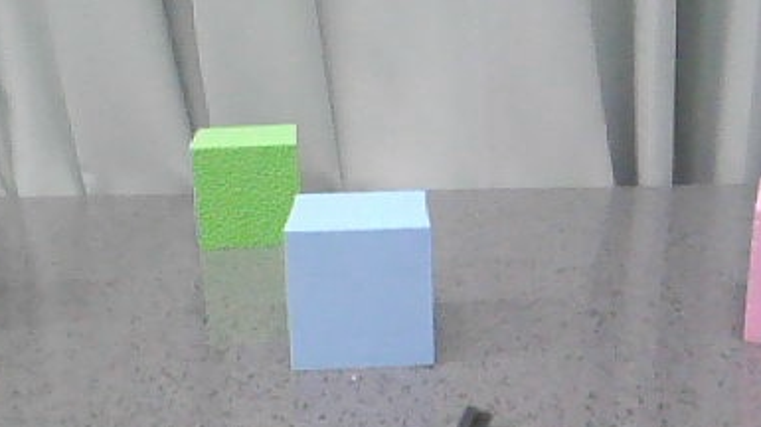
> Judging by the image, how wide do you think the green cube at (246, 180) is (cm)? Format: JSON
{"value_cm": 5.9}
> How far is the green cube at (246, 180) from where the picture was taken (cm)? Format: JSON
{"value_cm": 56.1}
